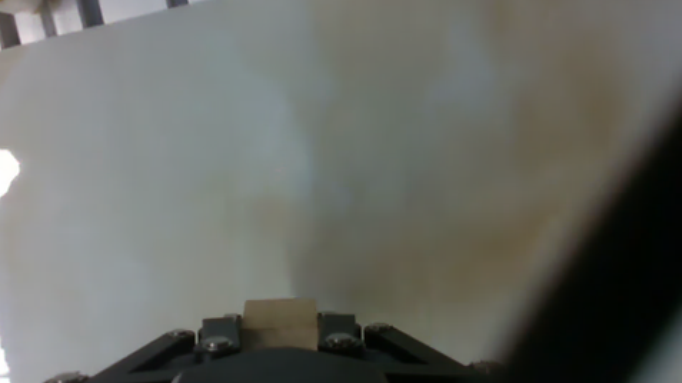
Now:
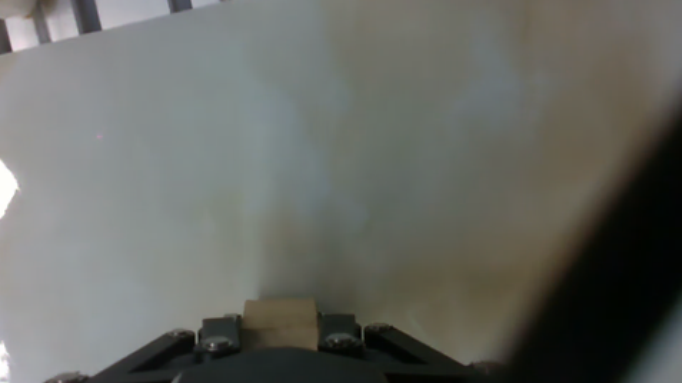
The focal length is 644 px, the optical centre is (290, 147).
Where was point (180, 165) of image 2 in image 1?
[178, 150]
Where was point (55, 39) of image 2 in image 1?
[60, 33]
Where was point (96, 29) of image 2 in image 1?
[98, 23]
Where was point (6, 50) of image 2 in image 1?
[15, 43]
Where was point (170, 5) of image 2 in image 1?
[168, 0]
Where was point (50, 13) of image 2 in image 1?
[56, 8]
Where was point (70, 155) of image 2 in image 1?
[76, 141]
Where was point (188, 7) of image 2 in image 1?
[184, 3]
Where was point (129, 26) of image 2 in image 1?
[129, 21]
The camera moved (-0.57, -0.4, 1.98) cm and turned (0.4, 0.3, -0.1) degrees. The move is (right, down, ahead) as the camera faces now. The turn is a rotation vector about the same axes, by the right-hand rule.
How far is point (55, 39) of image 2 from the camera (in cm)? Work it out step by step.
Same point in image 1: (60, 33)
Lens distortion: small
With the camera's turn undone = (60, 33) rotated by (-0.4, -0.3, 0.1) degrees = (57, 37)
Disparity in x = 57 − 55 = 2 px, too small to triangulate
Depth by eye ≈ 27.4 cm
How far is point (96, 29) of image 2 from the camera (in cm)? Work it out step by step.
Same point in image 1: (98, 23)
Lens distortion: small
With the camera's turn undone = (98, 23) rotated by (-0.4, -0.3, 0.1) degrees = (95, 27)
Disparity in y = 27 − 29 = -2 px, too small to triangulate
Depth by eye ≈ 27.4 cm
